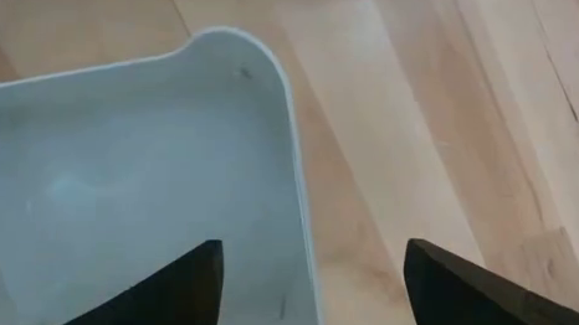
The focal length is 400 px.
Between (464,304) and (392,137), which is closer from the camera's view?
(464,304)

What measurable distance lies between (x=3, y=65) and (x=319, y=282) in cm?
21.1

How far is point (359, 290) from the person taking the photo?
8.58 inches

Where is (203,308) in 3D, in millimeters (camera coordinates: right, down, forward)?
(-19, 31, 84)

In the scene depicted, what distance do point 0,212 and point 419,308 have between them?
0.792 feet

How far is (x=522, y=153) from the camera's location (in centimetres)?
20.3

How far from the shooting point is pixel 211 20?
0.207m

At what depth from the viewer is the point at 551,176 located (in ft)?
0.667

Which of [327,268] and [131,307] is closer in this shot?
[131,307]

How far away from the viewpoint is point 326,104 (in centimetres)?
20.8

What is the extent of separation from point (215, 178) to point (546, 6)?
7.15 inches

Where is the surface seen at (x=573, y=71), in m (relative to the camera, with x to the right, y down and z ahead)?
(0.137, -0.044, 0.197)

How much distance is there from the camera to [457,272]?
0.269 feet

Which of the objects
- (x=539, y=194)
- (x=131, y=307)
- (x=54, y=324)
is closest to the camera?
(x=131, y=307)

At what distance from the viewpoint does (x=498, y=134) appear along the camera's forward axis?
0.203 metres

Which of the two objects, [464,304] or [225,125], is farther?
[225,125]

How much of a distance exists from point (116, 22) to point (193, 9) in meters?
0.042

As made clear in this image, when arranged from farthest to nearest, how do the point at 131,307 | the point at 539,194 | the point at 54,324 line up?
the point at 54,324 → the point at 539,194 → the point at 131,307

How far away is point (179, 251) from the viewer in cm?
22.3

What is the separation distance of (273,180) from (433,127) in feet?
0.281

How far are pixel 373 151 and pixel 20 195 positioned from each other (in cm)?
20.1

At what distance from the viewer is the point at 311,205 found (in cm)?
21.4

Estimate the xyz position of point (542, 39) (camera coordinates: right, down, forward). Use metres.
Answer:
(0.121, -0.059, 0.197)
